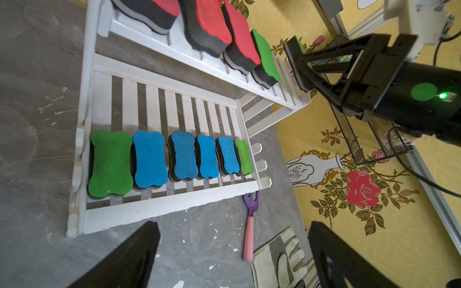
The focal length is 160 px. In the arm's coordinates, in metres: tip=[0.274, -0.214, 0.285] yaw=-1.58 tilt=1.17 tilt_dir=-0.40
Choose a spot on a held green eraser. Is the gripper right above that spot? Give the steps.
Held green eraser: pixel (297, 44)
Where the gripper would land: (121, 240)
Gap right in the image ≈ 0.076 m
Gap up in the image ≈ 0.210 m
Image right, in the arm's axes = (cos(yaw), sin(yaw)) = (cos(-1.58), sin(-1.58)) = (-0.009, -1.000)
Image up, in the arm's axes = (-sin(yaw), cos(yaw)) = (1.000, -0.009)
Move = gap right · image right + gap up · image up = 0.076 · (-0.009, -1.000) + 0.210 · (1.000, -0.009) = (0.209, -0.078) m
Target = tip + move = (0.274, -0.214) + (0.209, -0.078) = (0.483, -0.292) m
Distance to move = √(0.209² + (-0.078)²) = 0.223 m
Lined up (within 0.02 m)? 0.223 ≥ 0.02, so no
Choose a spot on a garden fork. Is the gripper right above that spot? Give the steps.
Garden fork: pixel (248, 237)
Where the gripper would land: (121, 240)
Gap right in the image ≈ 0.297 m
Gap up in the image ≈ 0.011 m
Image right, in the arm's axes = (cos(yaw), sin(yaw)) = (cos(-1.58), sin(-1.58)) = (-0.009, -1.000)
Image up, in the arm's axes = (-sin(yaw), cos(yaw)) = (1.000, -0.009)
Move = gap right · image right + gap up · image up = 0.297 · (-0.009, -1.000) + 0.011 · (1.000, -0.009) = (0.008, -0.297) m
Target = tip + move = (0.274, -0.214) + (0.008, -0.297) = (0.282, -0.511) m
Distance to move = √(0.008² + (-0.297)²) = 0.297 m
Lined up (within 0.02 m)? 0.297 ≥ 0.02, so no
